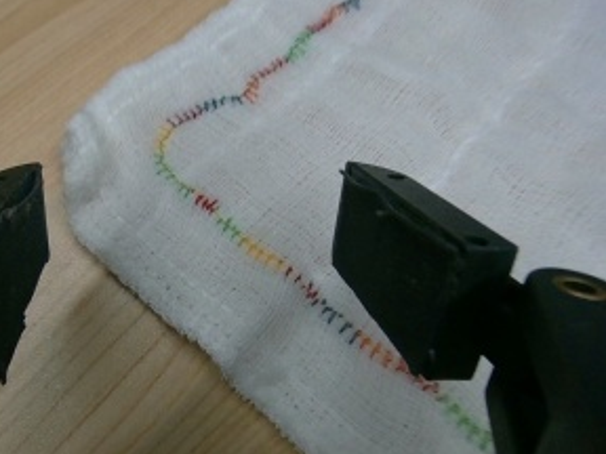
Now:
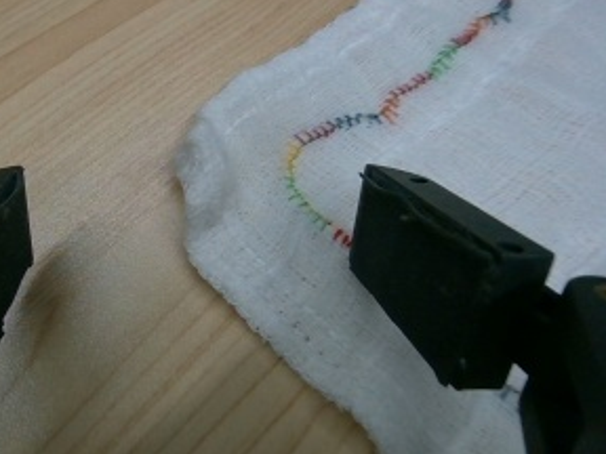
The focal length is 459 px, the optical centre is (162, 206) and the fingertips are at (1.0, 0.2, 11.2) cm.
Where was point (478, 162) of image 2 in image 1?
[322, 130]
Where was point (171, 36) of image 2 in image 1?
[66, 44]
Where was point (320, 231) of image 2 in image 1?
[184, 198]
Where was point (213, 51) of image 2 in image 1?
[103, 54]
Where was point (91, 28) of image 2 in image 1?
out of view
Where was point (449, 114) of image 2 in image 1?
[301, 91]
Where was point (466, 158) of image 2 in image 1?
[312, 127]
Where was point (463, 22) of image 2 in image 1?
[320, 11]
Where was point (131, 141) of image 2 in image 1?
[28, 137]
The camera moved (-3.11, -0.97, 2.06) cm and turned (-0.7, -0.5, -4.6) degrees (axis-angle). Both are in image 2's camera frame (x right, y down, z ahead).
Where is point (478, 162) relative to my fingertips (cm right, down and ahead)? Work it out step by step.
Same point in image 1: (322, 130)
Lens distortion: small
With the camera's turn undone = (322, 130) rotated by (0.7, 0.5, 4.6) degrees = (333, 137)
Disparity in x = 333 - 478 = -145 px
Pixels from centre = 333 - 162 = 171 px
Depth = (focal length * move right - pixels from centre * move ahead) / disparity = (459 * (-3.11) - 171 * 2.06) / (-145) = (-1427.49 - 352.26) / (-145) = -1779.75 / (-145) = 12.3 cm
Right of the camera = (x - centre x) * depth / focal length = (478 - 162) * 12.3 / 459 = 8.5 cm
Down from the camera = (y - centre y) * depth / focal length = (162 - 206) * 12.3 / 459 = -1.2 cm
From the fingertips = (right, down, depth) - fingertips = (8.5, -1.2, 12.3) - (1.0, 0.2, 11.2) = (7.5, -1.4, 1.1) cm
If I closed now, would that point be between the fingertips? no
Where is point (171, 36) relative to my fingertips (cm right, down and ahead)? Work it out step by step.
Same point in image 1: (66, 44)
Lens distortion: small
With the camera's turn undone = (66, 44) rotated by (0.7, 0.5, 4.6) degrees = (83, 31)
Disparity in x = 83 - 171 = -88 px
Pixels from centre = 83 - 162 = -79 px
Depth = (focal length * move right - pixels from centre * move ahead) / disparity = (459 * (-3.11) - (-79) * 2.06) / (-88) = (-1427.49 - (-162.74)) / (-88) = -1264.75 / (-88) = 14.4 cm
Right of the camera = (x - centre x) * depth / focal length = (171 - 162) * 14.4 / 459 = 0.3 cm
Down from the camera = (y - centre y) * depth / focal length = (36 - 206) * 14.4 / 459 = -5.3 cm
From the fingertips = (right, down, depth) - fingertips = (0.3, -5.3, 14.4) - (1.0, 0.2, 11.2) = (-0.7, -5.5, 3.2) cm
If I closed now, would that point be between the fingertips? no
